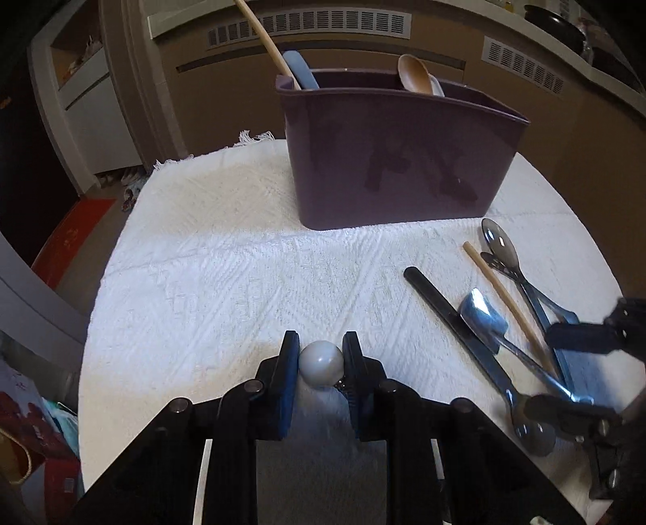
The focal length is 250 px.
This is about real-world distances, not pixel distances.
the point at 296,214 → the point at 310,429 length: 15.7 cm
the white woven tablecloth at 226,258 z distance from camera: 17.5 cm
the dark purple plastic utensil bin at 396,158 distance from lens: 14.0 cm
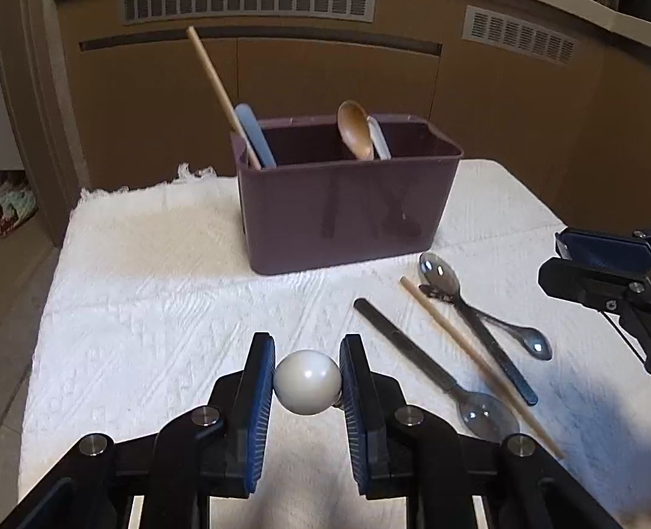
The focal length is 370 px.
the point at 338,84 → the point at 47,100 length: 75.4 cm
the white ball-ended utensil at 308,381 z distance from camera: 10.8 cm
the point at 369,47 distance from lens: 69.7 cm
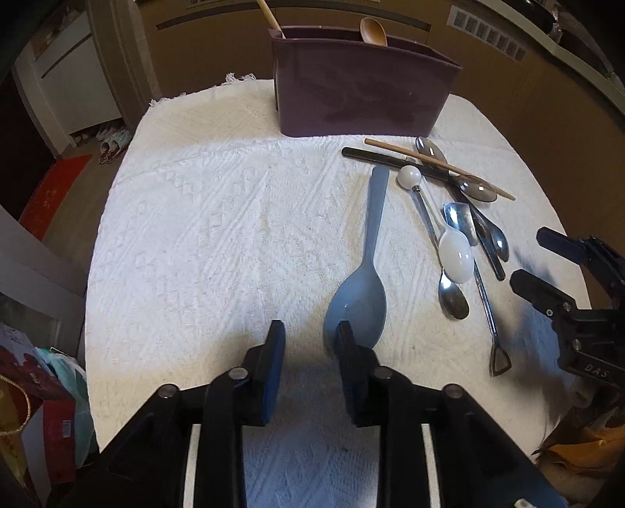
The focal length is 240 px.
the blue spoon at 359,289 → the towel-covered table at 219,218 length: 11.7 cm
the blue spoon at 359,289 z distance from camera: 15.6 cm
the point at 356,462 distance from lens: 11.1 cm
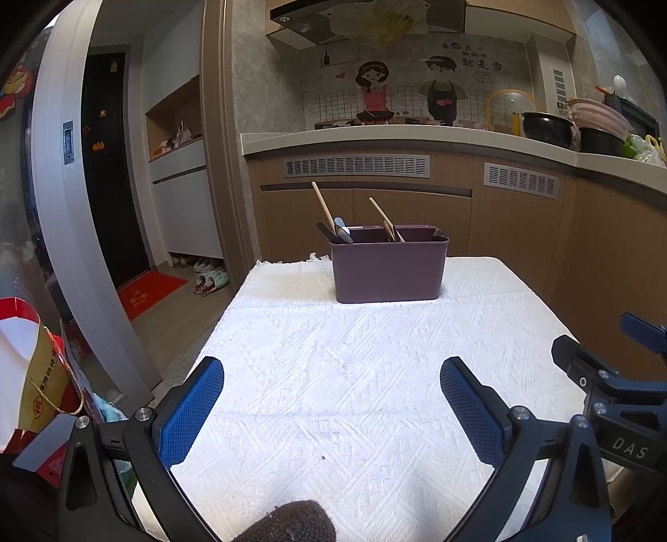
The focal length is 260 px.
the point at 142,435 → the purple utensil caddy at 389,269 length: 37.9 cm
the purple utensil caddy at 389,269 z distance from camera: 39.5 cm
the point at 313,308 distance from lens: 42.4 cm
